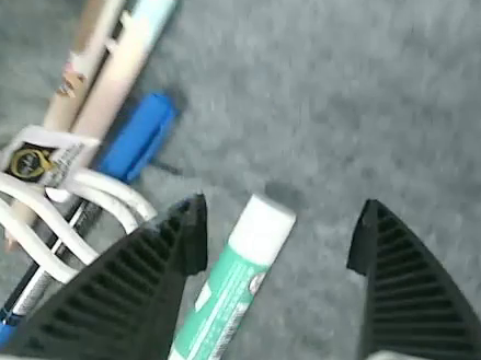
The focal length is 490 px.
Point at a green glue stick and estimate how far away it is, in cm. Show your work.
Pixel: (220, 302)
Endpoints: (204, 284), (248, 307)
Size in the image = sqrt((248 - 204)^2 + (307 - 284)^2) = 50 px
True size ≈ 2.0 cm
Distance = focal length * true size / size in the image = 490 * 2.0 / 50 = 19.6 cm
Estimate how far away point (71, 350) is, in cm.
7.9
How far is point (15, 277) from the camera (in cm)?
21.5
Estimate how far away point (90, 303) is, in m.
0.090
